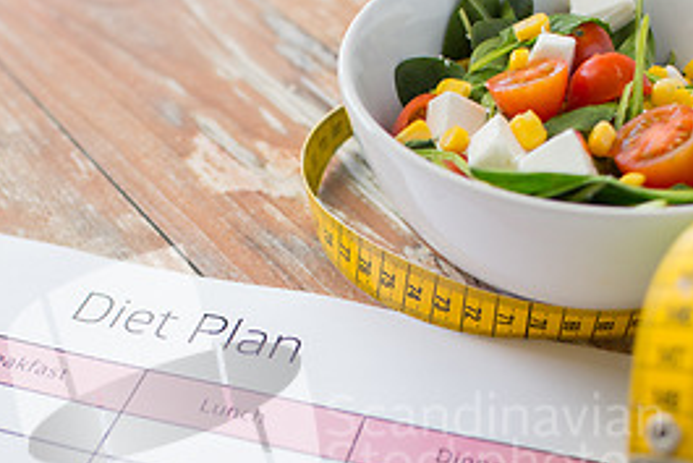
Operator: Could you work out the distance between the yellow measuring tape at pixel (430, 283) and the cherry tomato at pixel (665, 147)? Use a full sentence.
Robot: The real-world distance between the yellow measuring tape at pixel (430, 283) and the cherry tomato at pixel (665, 147) is approximately 85 mm.
